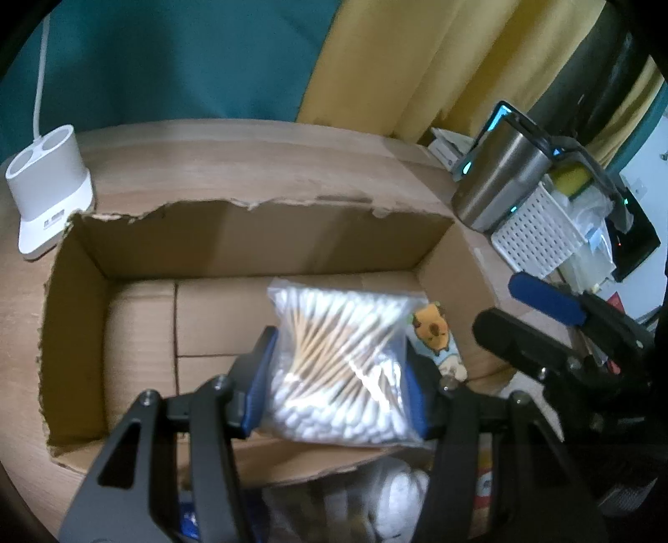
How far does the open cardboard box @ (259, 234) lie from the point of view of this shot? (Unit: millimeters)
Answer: 143
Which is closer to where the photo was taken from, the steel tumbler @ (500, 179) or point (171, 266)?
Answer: point (171, 266)
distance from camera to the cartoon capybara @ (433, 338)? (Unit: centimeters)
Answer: 16.0
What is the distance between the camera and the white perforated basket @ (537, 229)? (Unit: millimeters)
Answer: 246
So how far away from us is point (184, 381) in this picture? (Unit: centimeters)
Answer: 12.3
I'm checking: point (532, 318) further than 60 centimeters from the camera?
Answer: No.
